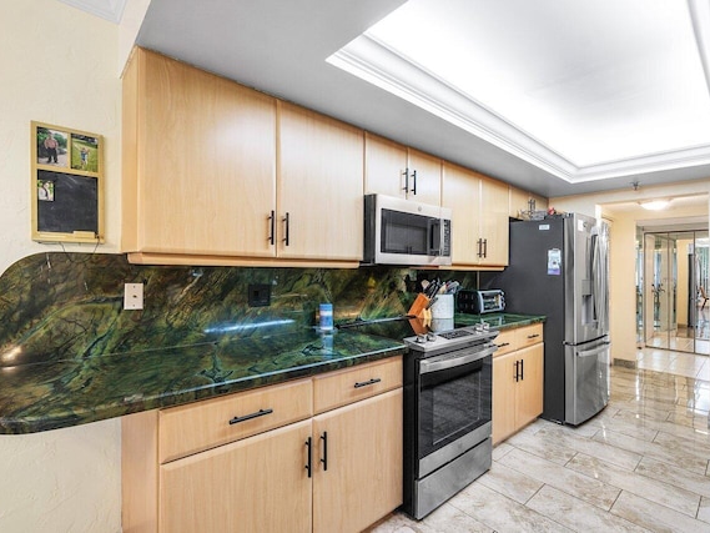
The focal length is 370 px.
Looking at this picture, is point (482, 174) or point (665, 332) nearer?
point (482, 174)

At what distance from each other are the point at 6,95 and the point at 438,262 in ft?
7.73

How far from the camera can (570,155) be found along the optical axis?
3.19 meters

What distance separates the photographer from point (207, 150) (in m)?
1.56

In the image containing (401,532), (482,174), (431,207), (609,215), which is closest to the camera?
(401,532)

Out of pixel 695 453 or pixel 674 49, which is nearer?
pixel 674 49

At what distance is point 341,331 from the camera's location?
2260 millimetres

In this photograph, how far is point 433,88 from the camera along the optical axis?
6.33ft

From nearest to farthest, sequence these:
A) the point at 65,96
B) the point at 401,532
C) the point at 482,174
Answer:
1. the point at 65,96
2. the point at 401,532
3. the point at 482,174

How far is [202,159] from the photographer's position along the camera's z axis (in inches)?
61.0

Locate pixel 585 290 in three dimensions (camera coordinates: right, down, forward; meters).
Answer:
(1.93, 0.20, 3.16)

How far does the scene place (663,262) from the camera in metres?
6.21

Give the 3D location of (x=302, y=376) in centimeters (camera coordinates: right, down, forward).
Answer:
(-21, 44, 148)

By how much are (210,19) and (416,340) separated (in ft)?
5.38

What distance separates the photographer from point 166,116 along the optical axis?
145cm

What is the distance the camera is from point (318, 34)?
1.33 m

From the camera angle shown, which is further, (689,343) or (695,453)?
(689,343)

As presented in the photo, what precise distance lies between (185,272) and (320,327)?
844mm

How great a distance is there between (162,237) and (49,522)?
1225 mm

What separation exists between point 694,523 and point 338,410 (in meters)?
1.95

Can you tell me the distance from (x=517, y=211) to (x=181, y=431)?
3.41 meters

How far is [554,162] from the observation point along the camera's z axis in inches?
122

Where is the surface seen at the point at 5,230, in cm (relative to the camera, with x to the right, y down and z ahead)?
(-134, -14, 138)
